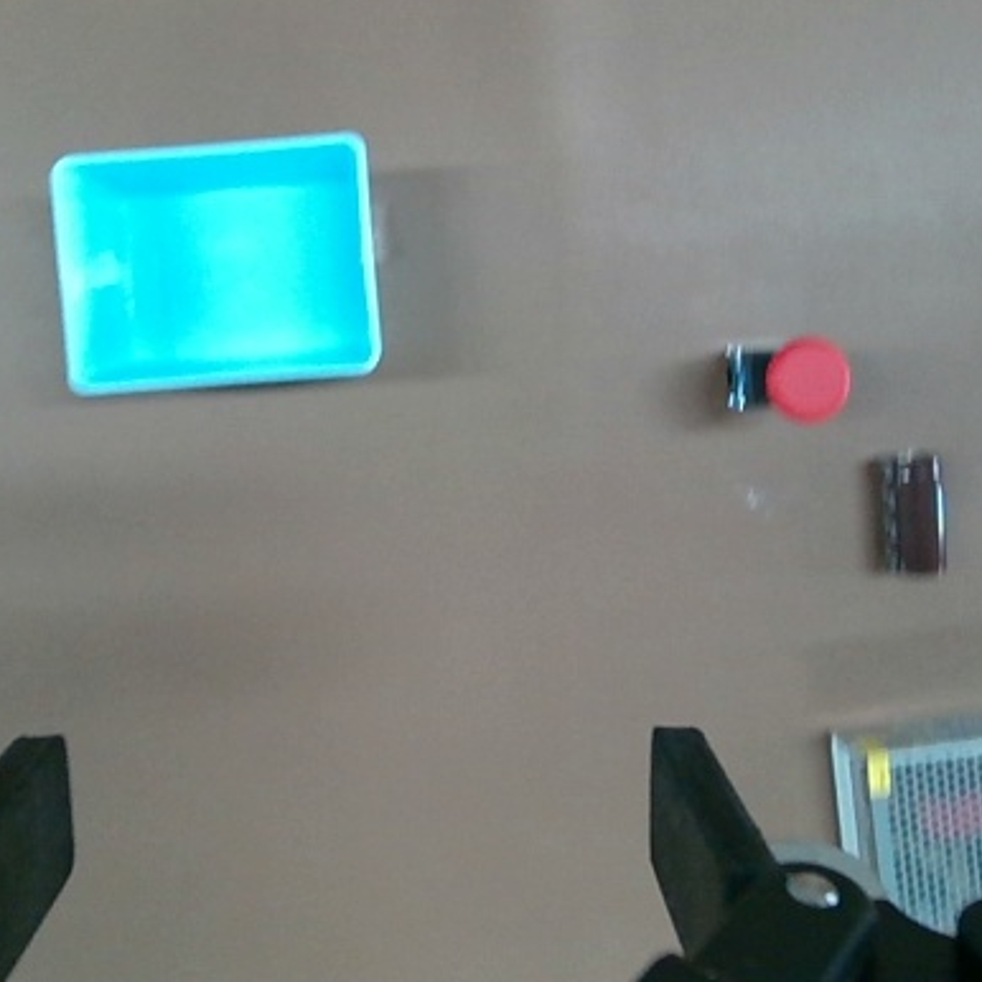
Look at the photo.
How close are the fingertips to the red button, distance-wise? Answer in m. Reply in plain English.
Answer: The gap is 0.355 m.
